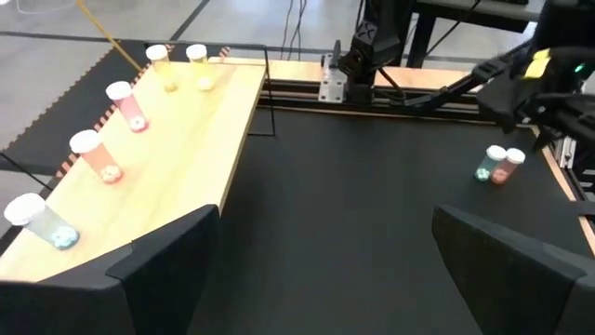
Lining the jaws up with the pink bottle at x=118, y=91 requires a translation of 8.9in left and 0.9in up.
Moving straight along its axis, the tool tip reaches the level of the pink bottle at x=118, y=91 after 10.5in.
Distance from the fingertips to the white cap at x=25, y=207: 11.0in.
